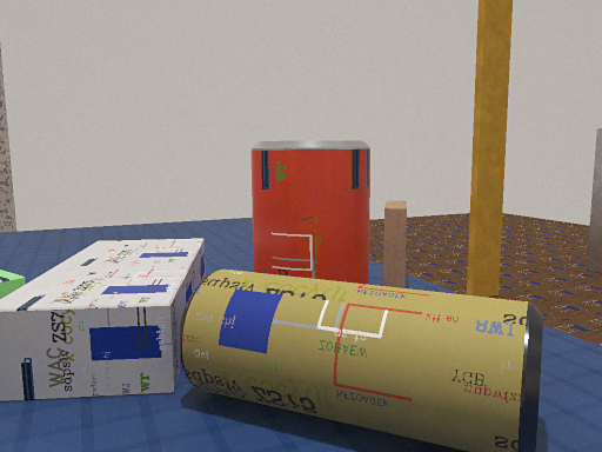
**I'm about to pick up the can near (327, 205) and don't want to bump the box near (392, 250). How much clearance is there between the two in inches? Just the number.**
0.8

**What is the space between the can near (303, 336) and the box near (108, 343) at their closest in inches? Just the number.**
0.4

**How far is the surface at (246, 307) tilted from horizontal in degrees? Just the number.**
46

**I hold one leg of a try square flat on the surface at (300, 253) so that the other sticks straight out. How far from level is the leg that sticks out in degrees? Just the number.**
0

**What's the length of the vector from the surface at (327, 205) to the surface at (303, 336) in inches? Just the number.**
4.7

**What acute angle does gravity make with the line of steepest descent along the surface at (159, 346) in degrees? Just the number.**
0

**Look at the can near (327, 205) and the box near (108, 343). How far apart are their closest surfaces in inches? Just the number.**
1.4

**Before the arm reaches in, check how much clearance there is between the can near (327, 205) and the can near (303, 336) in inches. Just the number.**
2.0

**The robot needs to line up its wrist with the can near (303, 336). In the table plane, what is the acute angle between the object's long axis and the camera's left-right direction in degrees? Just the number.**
25

